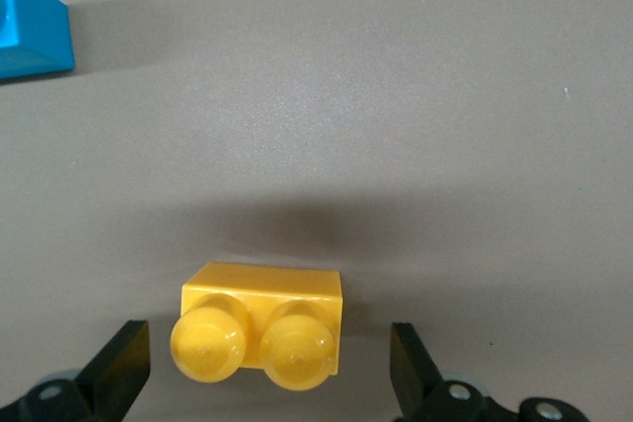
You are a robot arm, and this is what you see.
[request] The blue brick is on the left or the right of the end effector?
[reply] left
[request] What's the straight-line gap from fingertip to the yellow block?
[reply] 0.006 m
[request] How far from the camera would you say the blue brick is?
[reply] 0.155 m
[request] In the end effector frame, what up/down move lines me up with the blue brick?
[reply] up: 0.121 m
